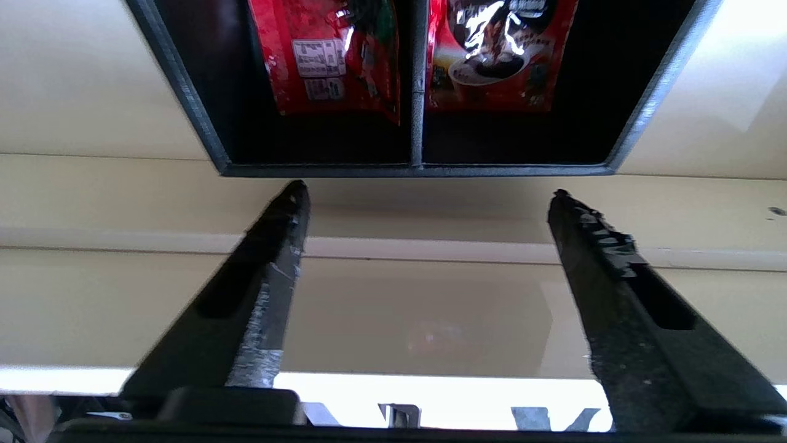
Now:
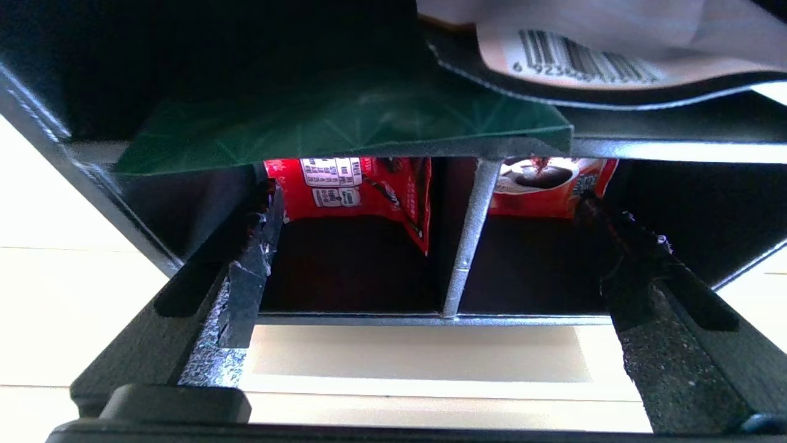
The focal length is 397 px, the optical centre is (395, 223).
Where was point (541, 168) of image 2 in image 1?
[496, 55]
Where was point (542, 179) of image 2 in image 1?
[498, 67]
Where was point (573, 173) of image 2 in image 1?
[524, 61]
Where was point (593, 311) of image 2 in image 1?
[538, 167]
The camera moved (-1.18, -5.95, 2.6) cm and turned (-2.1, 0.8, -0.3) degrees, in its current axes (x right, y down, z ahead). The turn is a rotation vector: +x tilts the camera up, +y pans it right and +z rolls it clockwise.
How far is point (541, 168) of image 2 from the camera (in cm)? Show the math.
Same point in image 1: (496, 55)
Lens distortion: small
Corrected for the turn = (496, 55) rotated by (2.1, -0.8, 0.3) degrees = (493, 39)
Parallax in y = 39 - 168 = -129 px
Pixels from centre = 39 - 223 = -184 px
Depth = (focal length × move down - pixels from centre × move ahead) / parallax = (397 × (-5.95) - (-184) × 2.6) / (-129) = (-2362.15 - (-478.4)) / (-129) = -1883.75 / (-129) = 14.6 cm
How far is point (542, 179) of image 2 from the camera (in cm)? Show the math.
Same point in image 1: (498, 67)
Lens distortion: small
Corrected for the turn = (498, 67) rotated by (2.1, -0.8, 0.3) degrees = (494, 51)
Parallax in y = 51 - 179 = -128 px
Pixels from centre = 51 - 223 = -172 px
Depth = (focal length × move down - pixels from centre × move ahead) / parallax = (397 × (-5.95) - (-172) × 2.6) / (-128) = (-2362.15 - (-447.2)) / (-128) = -1914.95 / (-128) = 15.0 cm
